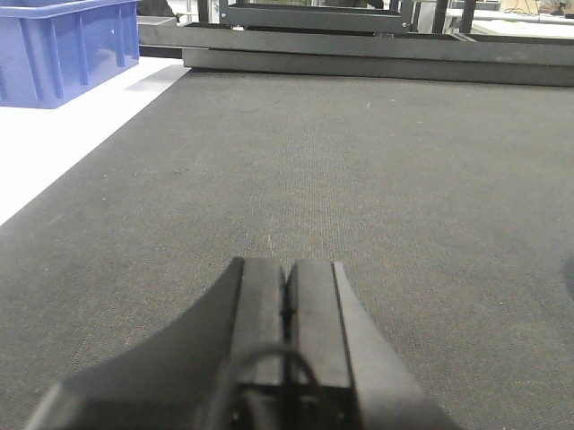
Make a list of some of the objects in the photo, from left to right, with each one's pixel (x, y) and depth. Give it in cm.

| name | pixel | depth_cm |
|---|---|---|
| blue plastic bin | [52, 52] | 75.4 |
| gray metal frame | [550, 62] | 97.9 |

